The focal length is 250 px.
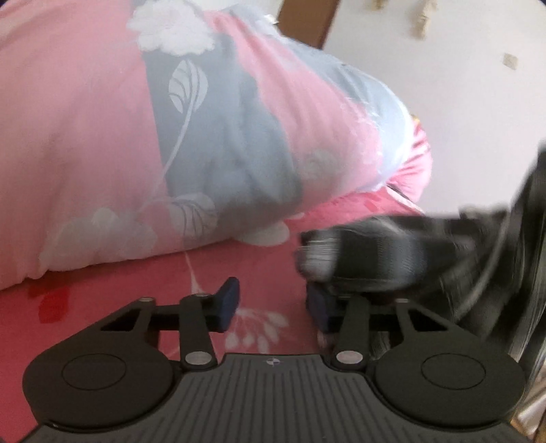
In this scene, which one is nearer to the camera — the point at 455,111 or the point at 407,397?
the point at 407,397

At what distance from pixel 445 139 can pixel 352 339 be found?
156.9 centimetres

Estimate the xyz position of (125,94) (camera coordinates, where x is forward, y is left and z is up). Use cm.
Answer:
(13.8, 10.1, 8.7)

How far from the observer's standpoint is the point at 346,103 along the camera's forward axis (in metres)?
0.332

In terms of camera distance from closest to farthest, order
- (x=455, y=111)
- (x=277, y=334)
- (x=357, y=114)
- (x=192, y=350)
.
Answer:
1. (x=192, y=350)
2. (x=277, y=334)
3. (x=357, y=114)
4. (x=455, y=111)

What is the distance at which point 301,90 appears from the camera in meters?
0.294

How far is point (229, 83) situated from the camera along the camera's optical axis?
0.203 meters

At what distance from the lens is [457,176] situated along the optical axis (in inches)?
46.39

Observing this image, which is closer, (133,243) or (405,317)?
(405,317)

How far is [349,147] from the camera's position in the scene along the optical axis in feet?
1.005

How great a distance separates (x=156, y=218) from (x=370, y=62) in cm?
183.7

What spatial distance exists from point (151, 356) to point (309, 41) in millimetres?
2361

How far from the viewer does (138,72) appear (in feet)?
0.475

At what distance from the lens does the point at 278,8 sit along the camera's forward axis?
6.467ft

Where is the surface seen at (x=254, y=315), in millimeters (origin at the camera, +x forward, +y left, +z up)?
(228, 18, -86)

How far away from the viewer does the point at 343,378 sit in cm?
5.4

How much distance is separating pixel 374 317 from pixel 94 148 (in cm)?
17.8
